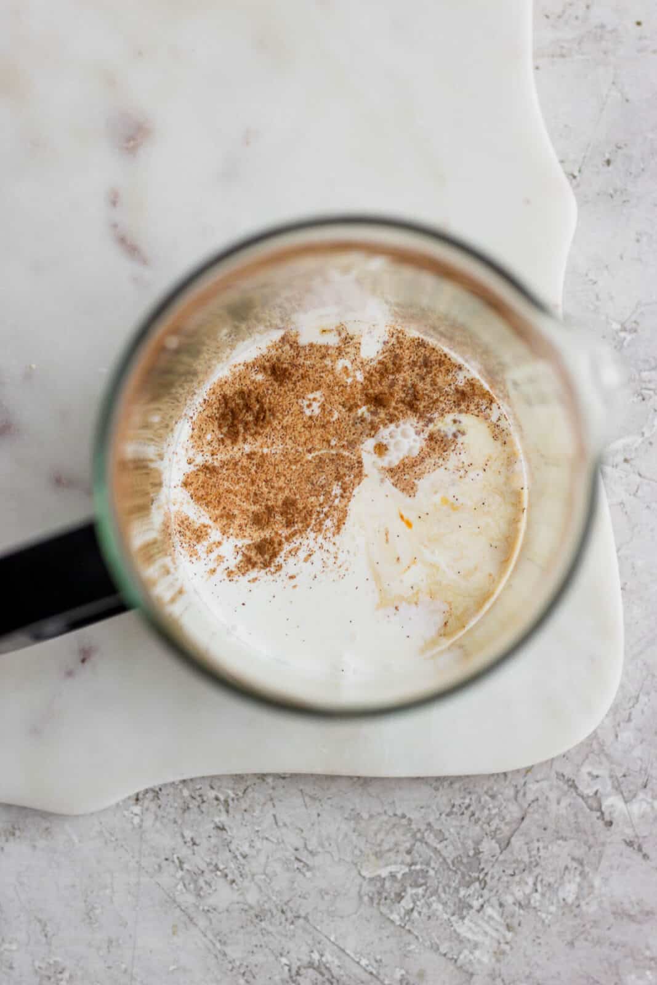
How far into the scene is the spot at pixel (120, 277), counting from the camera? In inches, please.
Maybe 10.1 in.
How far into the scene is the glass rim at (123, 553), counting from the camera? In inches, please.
Maybe 8.6 in.
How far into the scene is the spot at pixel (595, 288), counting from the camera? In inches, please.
Maybe 10.5 in.
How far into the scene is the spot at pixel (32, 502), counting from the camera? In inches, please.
Maybe 10.2 in.
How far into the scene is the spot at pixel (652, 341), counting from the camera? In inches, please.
Maybe 10.6 in.
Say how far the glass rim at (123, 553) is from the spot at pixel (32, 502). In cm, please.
Around 4.8 cm, point to point.
